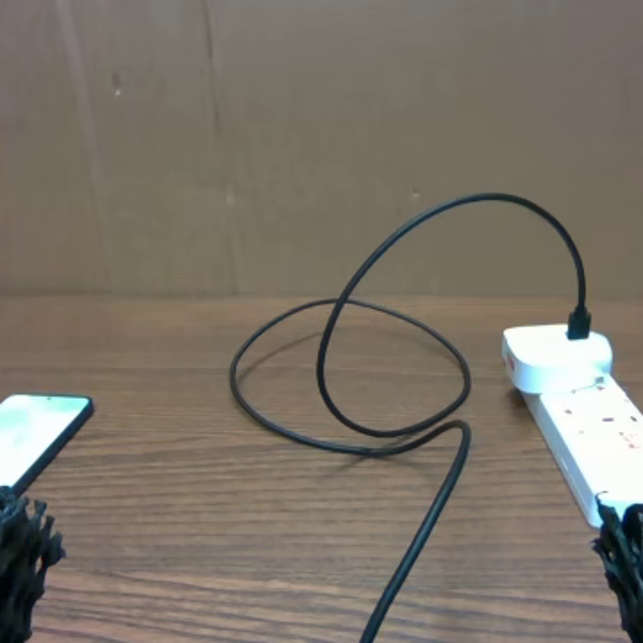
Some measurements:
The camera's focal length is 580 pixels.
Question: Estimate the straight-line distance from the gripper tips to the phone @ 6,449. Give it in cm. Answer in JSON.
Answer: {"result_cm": 38.1}

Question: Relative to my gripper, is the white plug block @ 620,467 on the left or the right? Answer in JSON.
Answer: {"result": "right"}

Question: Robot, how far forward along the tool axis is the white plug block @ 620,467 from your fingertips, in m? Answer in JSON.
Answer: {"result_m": 0.199}

